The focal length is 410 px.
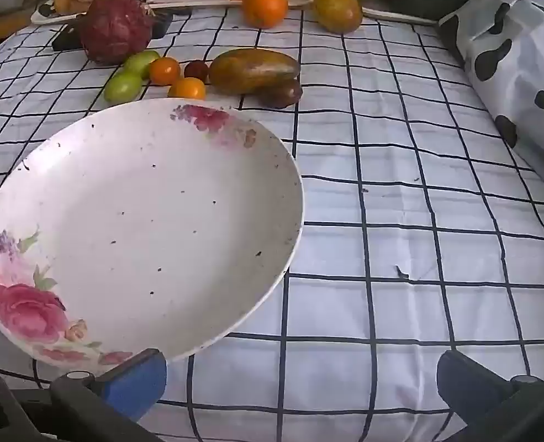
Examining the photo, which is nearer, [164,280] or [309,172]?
[164,280]

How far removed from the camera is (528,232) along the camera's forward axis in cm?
25.6

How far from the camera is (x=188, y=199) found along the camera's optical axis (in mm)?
265

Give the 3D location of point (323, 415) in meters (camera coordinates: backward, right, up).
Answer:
(-0.192, 0.025, -0.098)

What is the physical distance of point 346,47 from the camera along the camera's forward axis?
0.42 m

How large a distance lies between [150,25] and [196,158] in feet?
0.65

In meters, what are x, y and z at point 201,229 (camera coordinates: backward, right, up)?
(-0.250, -0.043, -0.005)

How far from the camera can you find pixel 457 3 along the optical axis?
41.3 cm

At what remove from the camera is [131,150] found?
0.29m

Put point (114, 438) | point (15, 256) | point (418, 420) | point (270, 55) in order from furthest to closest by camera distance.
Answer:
point (270, 55)
point (15, 256)
point (418, 420)
point (114, 438)

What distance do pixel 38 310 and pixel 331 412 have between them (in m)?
0.17

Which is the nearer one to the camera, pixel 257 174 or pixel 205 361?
pixel 205 361

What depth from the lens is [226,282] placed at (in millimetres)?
222

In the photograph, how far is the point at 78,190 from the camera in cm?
27.1

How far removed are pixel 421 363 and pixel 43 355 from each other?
0.19 metres

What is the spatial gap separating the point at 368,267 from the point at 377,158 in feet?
0.32

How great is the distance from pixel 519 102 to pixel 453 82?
0.249ft

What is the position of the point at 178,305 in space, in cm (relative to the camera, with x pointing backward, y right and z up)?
(-21.6, -5.0, -4.4)

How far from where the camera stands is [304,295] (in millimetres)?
227

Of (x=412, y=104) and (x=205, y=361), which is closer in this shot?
(x=205, y=361)

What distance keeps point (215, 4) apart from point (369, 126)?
282 mm

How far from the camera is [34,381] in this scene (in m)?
0.20

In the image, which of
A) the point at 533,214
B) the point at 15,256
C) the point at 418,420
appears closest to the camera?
the point at 418,420
